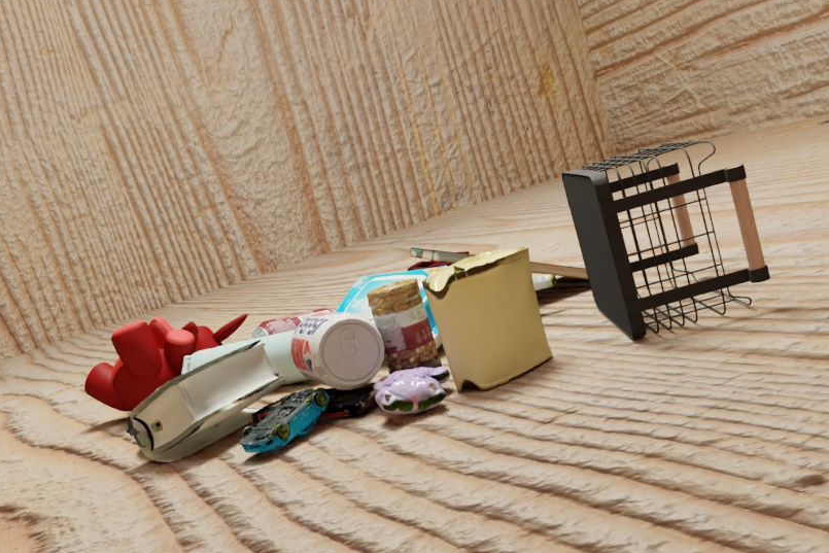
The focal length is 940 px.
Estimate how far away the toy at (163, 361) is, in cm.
129.7
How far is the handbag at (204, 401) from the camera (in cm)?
102.7
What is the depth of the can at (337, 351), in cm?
98.8
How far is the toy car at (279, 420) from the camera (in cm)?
90.5
